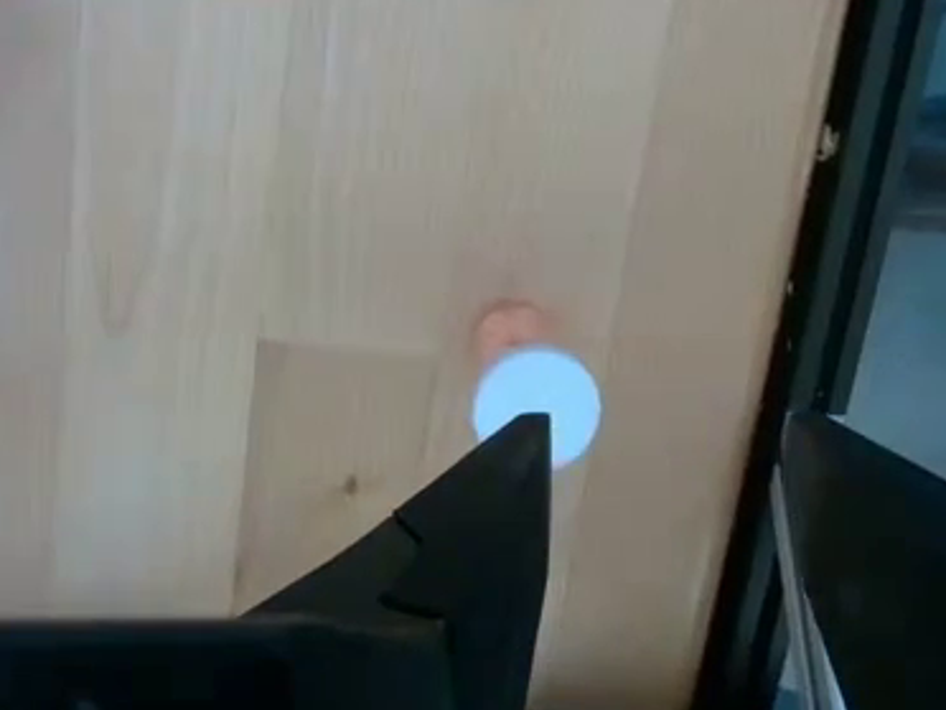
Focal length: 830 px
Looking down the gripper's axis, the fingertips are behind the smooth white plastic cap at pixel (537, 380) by 54 mm.
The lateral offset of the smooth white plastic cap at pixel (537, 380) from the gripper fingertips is 20 mm to the left.
